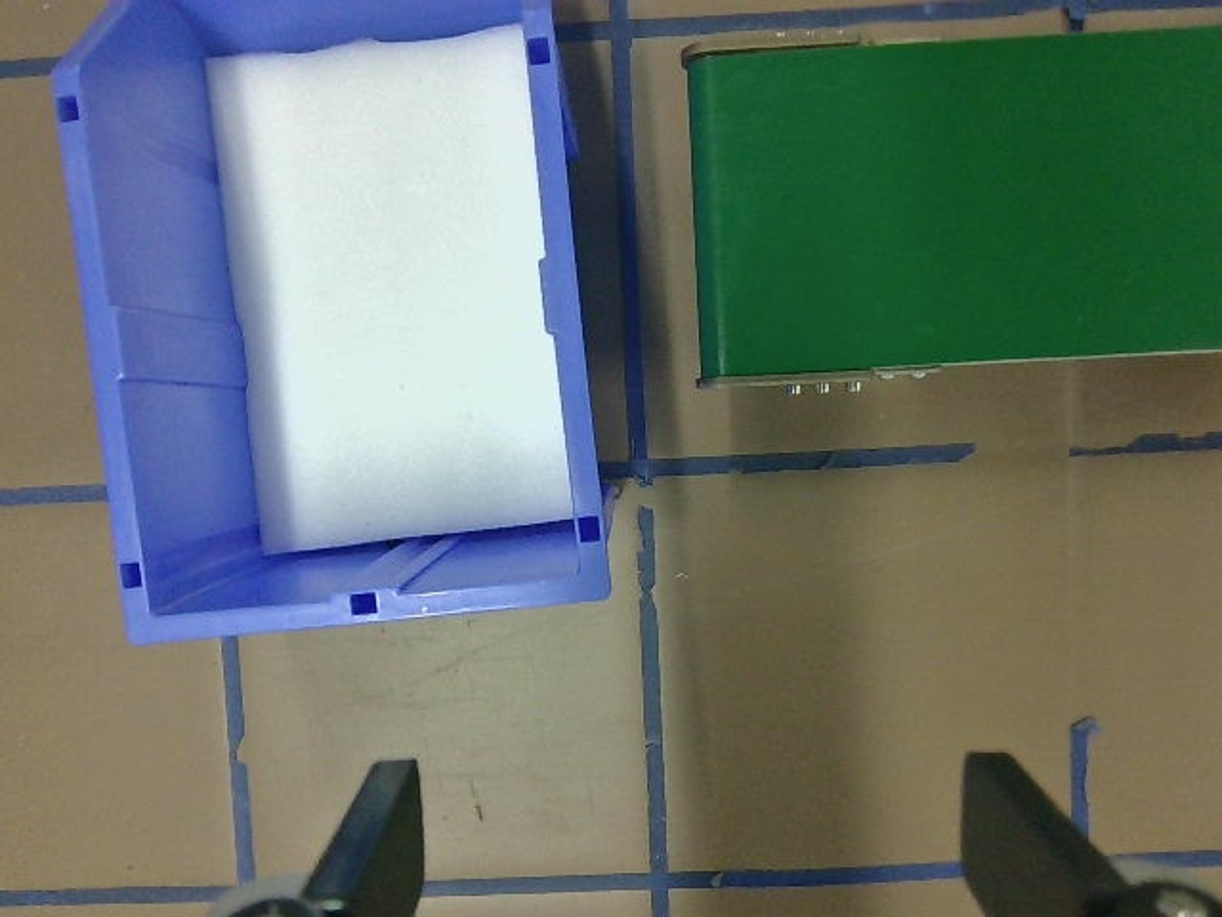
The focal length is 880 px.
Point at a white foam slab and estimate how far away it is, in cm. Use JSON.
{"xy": [379, 182], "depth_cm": 44.7}
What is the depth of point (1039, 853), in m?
0.114
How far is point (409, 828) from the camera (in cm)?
13.5
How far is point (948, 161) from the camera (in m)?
0.409
